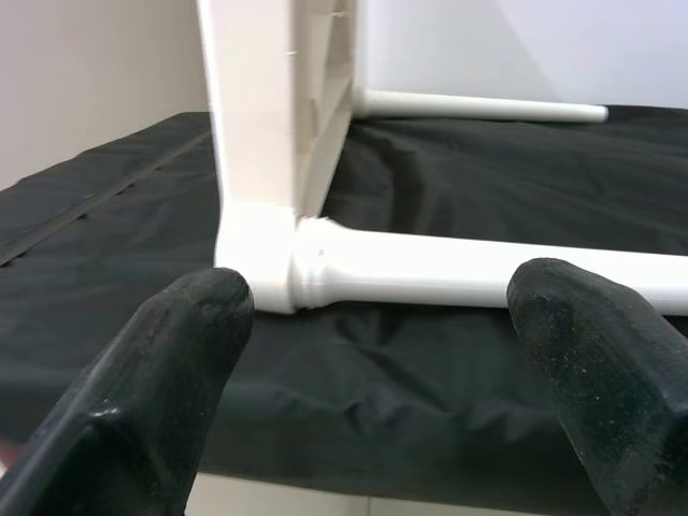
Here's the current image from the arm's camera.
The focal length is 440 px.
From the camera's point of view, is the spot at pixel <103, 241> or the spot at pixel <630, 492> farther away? the spot at pixel <103, 241>
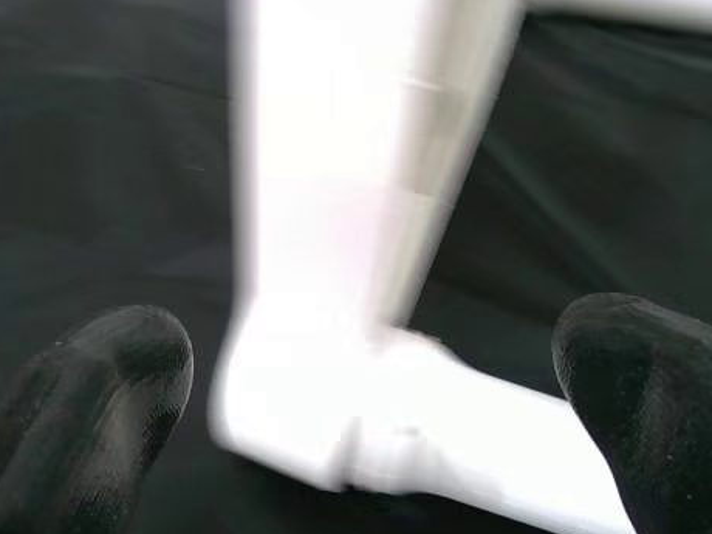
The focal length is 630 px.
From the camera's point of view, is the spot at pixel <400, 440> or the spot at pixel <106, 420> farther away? the spot at pixel <400, 440>
